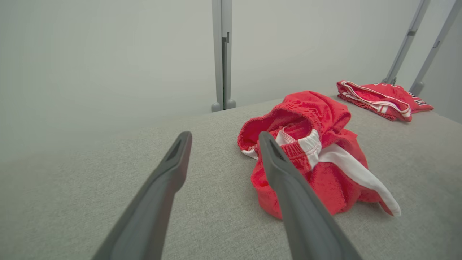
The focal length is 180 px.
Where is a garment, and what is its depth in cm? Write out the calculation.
Position in the image: (382, 98)
Endpoints: (344, 80), (416, 112)
Span in the image = √((416 − 344)² + (112 − 80)²) = 79 px
True span ≈ 18.8 cm
Depth = focal length × true span / span in the image = 180 × 18.8 / 79 = 42.8 cm
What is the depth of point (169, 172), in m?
0.076
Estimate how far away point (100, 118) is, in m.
0.600
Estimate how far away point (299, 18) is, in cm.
66.7
